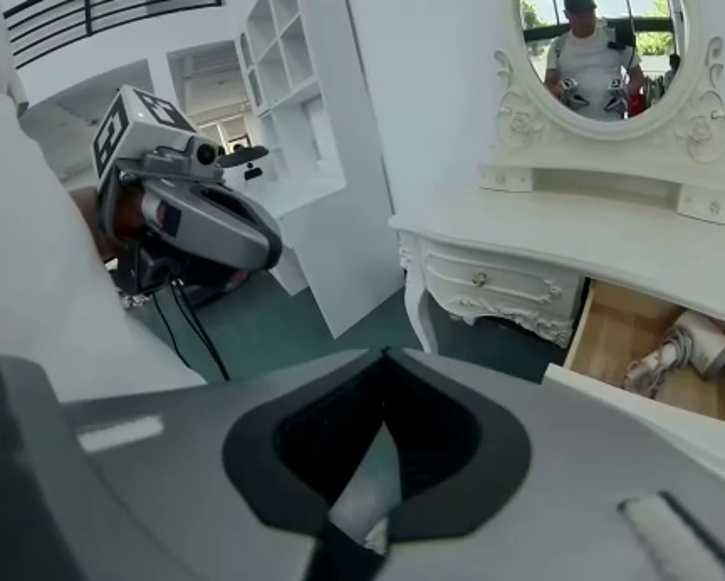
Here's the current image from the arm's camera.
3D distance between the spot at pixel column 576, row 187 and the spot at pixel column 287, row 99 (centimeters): 144.8
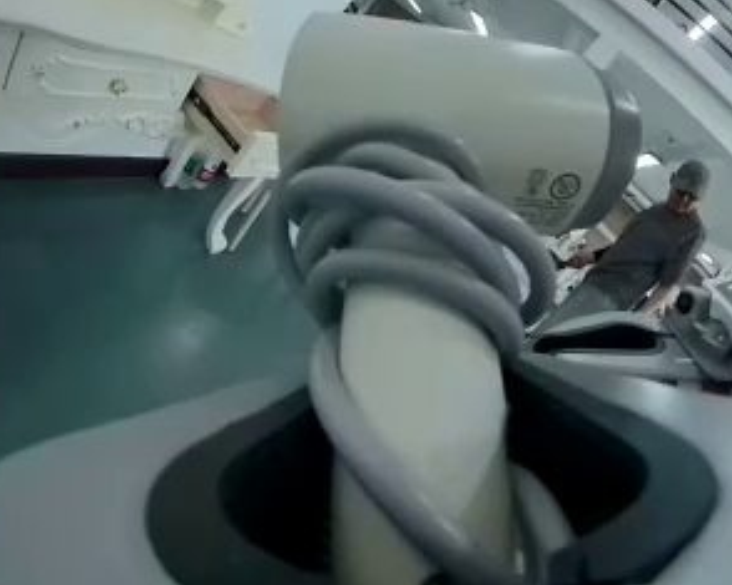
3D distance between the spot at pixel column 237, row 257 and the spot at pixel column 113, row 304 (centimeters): 60.1
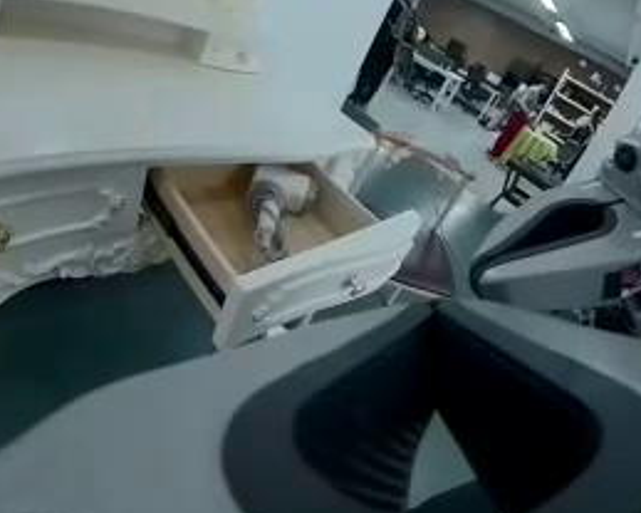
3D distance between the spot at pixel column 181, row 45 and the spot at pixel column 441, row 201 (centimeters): 96.4
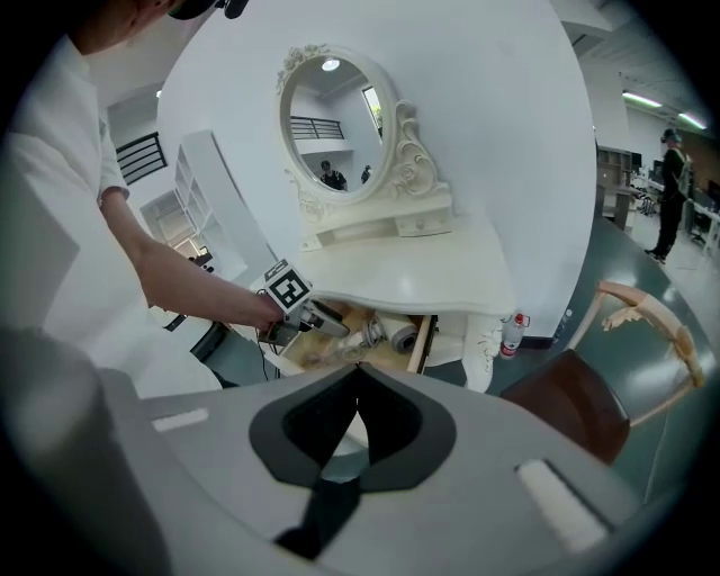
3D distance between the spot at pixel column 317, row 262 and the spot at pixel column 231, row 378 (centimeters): 167.9
